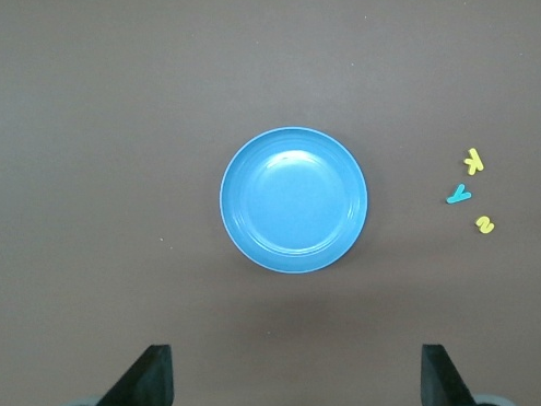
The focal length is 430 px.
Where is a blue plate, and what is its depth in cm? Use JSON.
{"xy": [293, 195], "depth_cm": 58.5}
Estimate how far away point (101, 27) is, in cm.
56.9
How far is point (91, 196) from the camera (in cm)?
58.9
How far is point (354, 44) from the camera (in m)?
0.575
